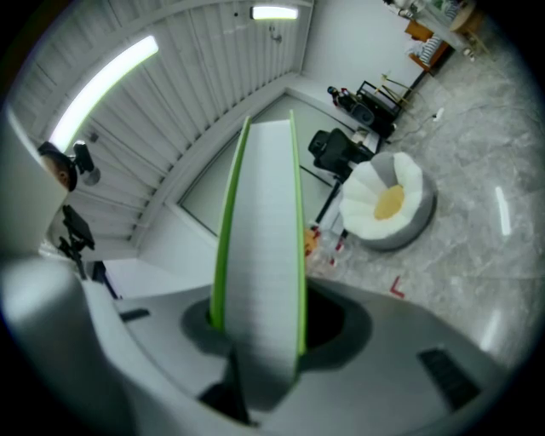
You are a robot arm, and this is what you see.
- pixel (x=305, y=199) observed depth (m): 2.014
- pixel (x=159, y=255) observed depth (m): 1.600
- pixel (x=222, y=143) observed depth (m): 2.069
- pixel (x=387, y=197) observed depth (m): 0.919
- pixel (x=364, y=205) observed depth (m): 1.110
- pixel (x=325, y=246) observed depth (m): 1.378
